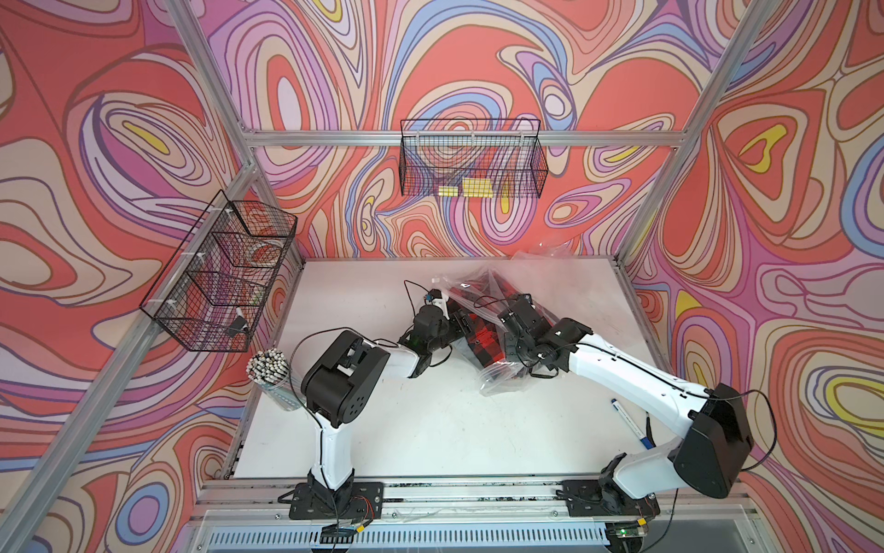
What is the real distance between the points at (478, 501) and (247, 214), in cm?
96.4
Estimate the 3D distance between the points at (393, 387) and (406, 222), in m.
0.55
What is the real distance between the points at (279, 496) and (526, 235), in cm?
102.0
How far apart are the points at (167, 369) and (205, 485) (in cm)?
30.2
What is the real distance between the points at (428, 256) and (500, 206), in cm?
32.1
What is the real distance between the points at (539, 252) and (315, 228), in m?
0.79
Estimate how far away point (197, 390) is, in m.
0.77
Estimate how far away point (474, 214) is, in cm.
113.9
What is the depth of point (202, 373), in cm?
78.7
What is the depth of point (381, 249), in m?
1.24
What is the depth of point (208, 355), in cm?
80.5
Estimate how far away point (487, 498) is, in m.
0.76
